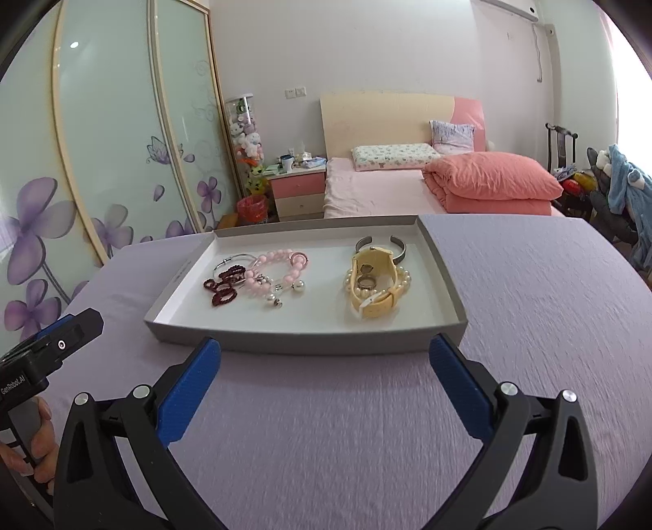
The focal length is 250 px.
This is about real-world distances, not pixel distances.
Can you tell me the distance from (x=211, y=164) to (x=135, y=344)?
6.231ft

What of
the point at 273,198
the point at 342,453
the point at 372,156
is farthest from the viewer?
the point at 273,198

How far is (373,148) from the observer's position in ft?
5.971

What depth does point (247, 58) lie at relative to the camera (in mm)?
1580

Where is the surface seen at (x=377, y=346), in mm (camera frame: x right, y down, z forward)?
(43, 67, 196)

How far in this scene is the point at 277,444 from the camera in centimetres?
14.9

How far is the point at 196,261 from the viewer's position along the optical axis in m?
0.340

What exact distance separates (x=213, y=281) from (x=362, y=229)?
0.224 m

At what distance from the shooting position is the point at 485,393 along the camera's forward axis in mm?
60

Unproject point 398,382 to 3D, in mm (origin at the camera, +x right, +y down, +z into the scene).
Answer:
(59, 96, 183)

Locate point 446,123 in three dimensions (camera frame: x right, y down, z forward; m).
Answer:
(1.013, -1.180, 1.691)

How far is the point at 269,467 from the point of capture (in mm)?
133

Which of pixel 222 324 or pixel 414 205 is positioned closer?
pixel 222 324

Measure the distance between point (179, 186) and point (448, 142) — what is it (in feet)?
6.811

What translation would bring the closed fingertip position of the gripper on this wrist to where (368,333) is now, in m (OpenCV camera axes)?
(0.032, 0.017, 0.058)

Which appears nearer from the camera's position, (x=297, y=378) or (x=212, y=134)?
(x=297, y=378)

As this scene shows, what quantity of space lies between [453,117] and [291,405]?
238.6 centimetres

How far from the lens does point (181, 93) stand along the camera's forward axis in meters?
1.248

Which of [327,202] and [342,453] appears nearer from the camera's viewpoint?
[342,453]

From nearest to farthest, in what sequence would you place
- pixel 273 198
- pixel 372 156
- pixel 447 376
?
1. pixel 447 376
2. pixel 372 156
3. pixel 273 198

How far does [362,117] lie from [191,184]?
4.738ft

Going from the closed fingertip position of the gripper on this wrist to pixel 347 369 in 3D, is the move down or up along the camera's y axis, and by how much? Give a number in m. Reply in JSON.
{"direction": "down", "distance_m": 0.053}

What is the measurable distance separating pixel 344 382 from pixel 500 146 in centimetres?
272.1

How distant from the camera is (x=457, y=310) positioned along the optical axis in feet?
0.660

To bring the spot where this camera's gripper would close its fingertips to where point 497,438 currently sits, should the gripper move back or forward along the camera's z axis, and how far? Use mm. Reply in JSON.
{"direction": "back", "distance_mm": 87}

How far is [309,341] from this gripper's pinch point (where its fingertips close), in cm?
7.6

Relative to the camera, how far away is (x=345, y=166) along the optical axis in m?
1.817
